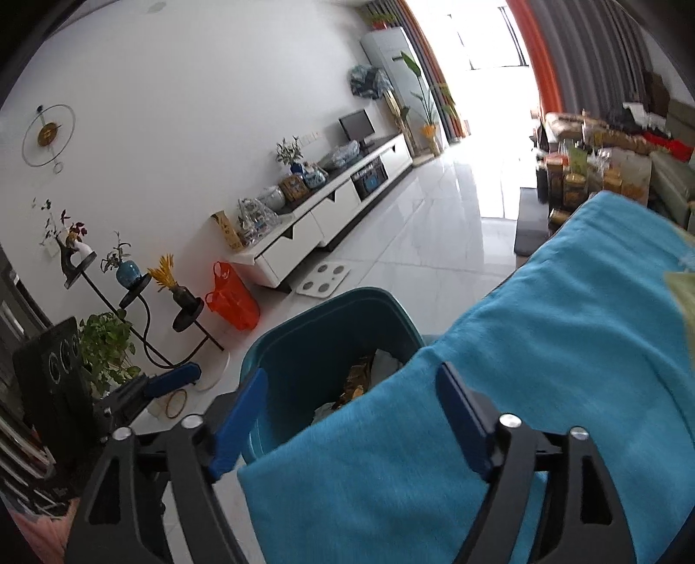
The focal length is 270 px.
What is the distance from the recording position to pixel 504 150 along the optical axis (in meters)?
2.120

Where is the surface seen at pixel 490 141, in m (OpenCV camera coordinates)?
(1.663, -1.891, 2.425)

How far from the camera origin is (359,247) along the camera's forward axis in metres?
1.705

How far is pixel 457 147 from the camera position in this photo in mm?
2593

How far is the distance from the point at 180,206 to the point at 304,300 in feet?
3.141

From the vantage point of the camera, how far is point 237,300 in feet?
4.749

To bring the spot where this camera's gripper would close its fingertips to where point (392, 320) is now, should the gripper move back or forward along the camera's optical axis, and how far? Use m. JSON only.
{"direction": "forward", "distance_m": 0.159}

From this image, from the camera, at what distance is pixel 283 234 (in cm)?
150.7

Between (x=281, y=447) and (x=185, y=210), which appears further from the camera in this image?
(x=185, y=210)

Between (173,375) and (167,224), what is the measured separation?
4.859 ft

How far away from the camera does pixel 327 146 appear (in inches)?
78.82

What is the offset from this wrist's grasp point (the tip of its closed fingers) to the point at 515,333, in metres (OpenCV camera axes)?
(0.098, -0.017, 0.008)

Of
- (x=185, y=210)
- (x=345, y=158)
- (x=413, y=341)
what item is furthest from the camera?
(x=345, y=158)

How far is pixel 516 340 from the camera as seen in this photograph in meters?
0.134

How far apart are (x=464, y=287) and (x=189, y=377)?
44.77 inches

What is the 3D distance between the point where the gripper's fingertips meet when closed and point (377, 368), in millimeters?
220

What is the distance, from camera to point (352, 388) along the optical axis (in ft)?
1.147

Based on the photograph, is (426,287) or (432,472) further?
(426,287)

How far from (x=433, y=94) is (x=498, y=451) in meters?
3.495

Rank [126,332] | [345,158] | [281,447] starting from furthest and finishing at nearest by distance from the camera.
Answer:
1. [345,158]
2. [126,332]
3. [281,447]

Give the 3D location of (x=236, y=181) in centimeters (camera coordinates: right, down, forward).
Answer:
(-74.2, -77.6, 150.8)

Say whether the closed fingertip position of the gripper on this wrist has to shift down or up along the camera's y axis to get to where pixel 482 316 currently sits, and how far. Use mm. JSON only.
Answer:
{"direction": "up", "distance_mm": 27}

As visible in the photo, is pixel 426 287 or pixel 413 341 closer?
pixel 413 341

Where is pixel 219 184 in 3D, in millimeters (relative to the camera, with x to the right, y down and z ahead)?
(-826, -735, 1429)

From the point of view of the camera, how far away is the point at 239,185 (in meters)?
1.524

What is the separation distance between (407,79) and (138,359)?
3436mm

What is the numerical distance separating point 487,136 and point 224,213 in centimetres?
316.9
